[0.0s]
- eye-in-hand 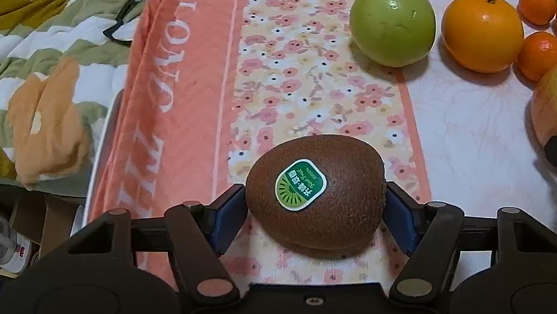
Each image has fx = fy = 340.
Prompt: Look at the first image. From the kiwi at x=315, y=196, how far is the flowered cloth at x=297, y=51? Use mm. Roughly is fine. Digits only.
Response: 128

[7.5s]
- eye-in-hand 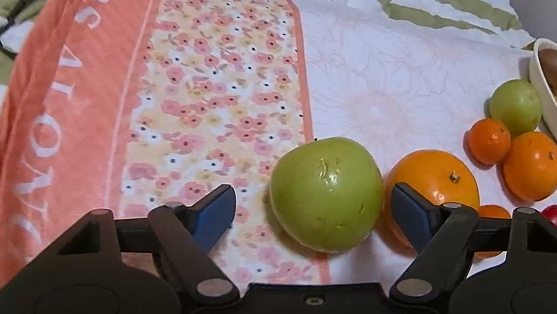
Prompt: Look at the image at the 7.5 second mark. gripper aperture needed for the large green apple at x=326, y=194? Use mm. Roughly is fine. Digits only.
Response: 53

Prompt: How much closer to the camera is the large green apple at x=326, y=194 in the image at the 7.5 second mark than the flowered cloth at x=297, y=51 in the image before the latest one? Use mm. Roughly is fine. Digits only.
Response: 86

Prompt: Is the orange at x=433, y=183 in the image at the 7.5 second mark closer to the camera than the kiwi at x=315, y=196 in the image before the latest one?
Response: no

